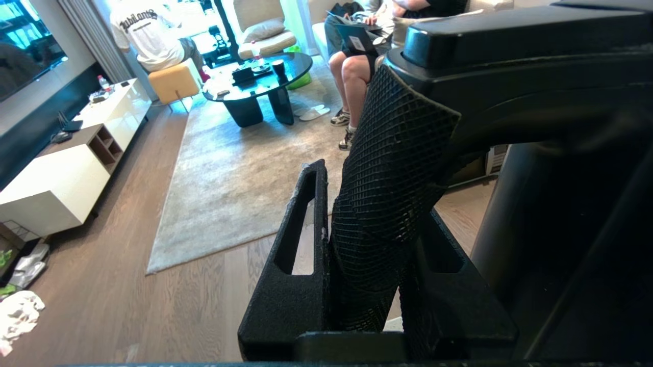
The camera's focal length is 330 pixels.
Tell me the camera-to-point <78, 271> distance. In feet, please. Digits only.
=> 6.6
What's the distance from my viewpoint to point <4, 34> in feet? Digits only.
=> 8.6
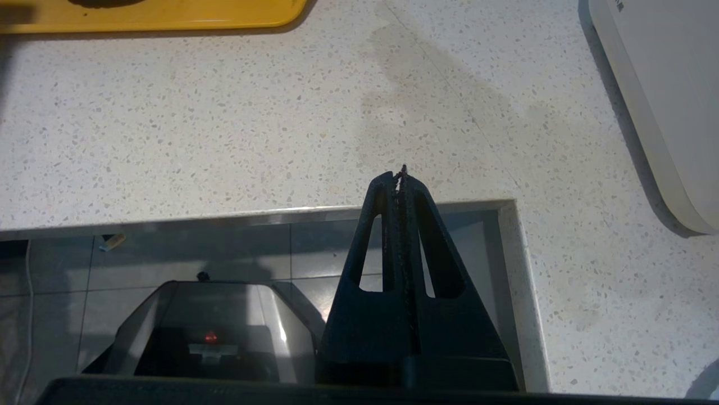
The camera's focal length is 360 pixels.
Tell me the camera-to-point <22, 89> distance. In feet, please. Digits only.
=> 1.0
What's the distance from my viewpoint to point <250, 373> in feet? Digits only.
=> 2.7
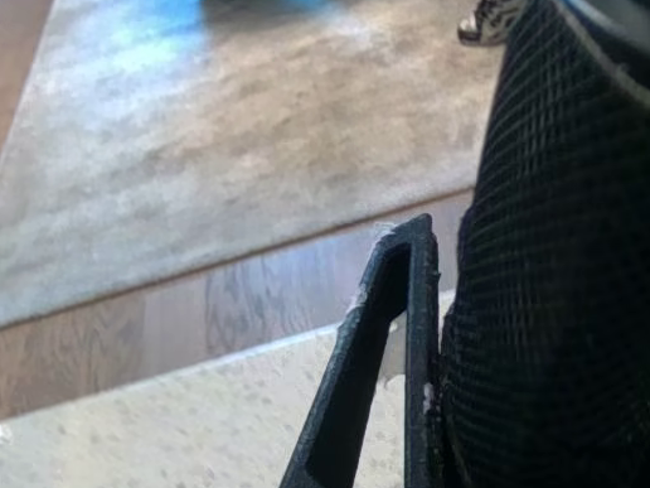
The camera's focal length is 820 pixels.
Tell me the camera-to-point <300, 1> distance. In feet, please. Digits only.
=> 8.8
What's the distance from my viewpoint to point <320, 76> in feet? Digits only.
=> 7.5
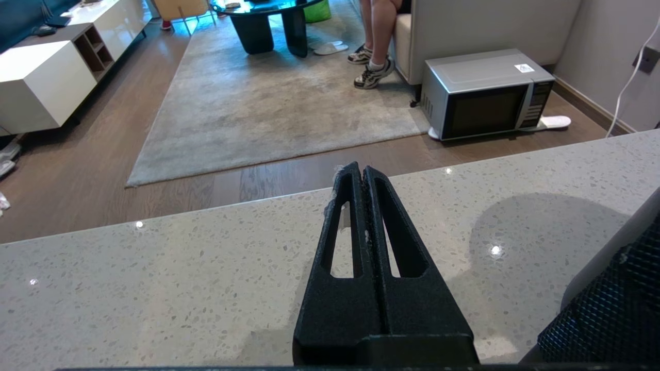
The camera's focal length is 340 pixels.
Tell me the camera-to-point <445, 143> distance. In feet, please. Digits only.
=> 5.5
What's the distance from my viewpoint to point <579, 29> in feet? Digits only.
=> 5.5
